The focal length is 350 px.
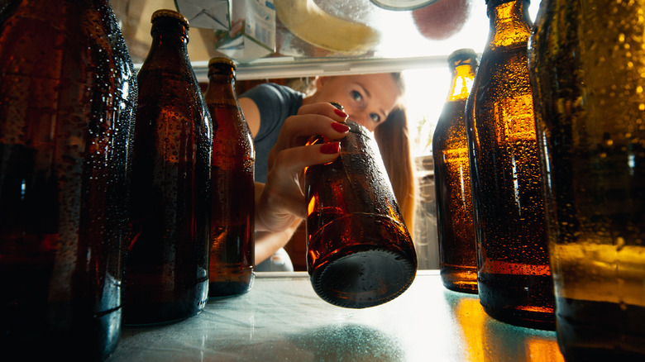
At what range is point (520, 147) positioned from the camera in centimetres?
34

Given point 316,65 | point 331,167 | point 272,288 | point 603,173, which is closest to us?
point 603,173

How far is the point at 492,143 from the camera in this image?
1.18ft

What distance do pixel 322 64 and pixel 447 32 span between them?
0.85 feet

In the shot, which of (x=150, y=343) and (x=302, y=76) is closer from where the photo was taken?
(x=150, y=343)

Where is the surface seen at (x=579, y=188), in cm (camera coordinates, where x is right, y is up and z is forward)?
(15, 0, 21)

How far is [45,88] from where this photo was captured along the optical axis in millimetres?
234

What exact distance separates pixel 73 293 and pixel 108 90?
0.15 metres

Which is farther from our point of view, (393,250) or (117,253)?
(393,250)

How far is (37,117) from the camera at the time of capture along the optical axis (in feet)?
0.75

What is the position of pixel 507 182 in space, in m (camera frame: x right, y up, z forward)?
(0.18, 0.00, 0.34)

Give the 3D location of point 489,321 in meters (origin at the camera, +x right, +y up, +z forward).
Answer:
(0.16, -0.13, 0.34)

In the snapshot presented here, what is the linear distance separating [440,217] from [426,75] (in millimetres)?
402

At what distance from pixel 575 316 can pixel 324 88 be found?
4.32 feet

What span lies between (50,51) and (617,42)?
37cm

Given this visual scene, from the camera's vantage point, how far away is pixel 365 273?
1.15ft

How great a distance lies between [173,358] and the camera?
0.25 meters

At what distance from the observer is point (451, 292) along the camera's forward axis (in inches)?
19.4

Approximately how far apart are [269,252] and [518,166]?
1029mm

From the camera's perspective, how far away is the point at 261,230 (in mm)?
968

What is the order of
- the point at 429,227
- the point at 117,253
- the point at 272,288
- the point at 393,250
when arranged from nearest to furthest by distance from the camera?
the point at 117,253
the point at 393,250
the point at 272,288
the point at 429,227

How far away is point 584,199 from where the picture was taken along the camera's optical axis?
209 mm

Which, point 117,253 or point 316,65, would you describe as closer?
point 117,253
